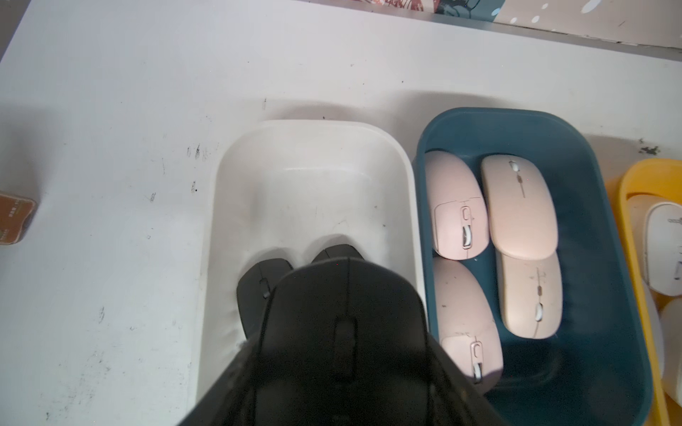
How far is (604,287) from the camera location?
204 millimetres

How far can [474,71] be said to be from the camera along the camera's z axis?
0.310 meters

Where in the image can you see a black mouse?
(344, 325)

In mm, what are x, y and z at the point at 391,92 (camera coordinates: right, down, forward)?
(65, -132, 293)

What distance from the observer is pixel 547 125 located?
22.4cm

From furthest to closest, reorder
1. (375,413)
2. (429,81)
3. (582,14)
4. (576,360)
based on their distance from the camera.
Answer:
(582,14) > (429,81) > (576,360) > (375,413)

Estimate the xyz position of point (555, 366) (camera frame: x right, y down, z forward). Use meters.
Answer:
(0.205, 0.140, 0.226)

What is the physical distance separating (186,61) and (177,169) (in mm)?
129

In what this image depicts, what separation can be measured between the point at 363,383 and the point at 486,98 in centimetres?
34.3

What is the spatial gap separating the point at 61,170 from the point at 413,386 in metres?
0.364

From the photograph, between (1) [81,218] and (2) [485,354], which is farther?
(1) [81,218]

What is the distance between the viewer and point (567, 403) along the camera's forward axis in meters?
0.197

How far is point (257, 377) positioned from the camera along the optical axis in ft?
0.227

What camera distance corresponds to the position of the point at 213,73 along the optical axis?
0.929ft

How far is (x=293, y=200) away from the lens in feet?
0.812

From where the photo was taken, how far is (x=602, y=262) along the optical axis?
0.675 ft

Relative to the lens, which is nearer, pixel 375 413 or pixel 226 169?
pixel 375 413

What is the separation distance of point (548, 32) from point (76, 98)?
62.2 cm
